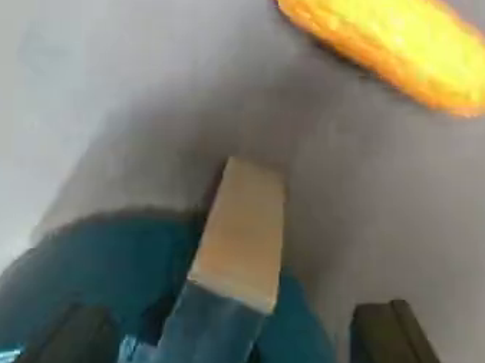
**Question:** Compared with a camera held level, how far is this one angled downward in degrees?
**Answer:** Roughly 66 degrees

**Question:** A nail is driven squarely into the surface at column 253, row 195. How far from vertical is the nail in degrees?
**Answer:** Roughly 89 degrees

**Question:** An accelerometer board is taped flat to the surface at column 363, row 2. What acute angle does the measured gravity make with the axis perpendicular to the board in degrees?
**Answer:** Roughly 12 degrees

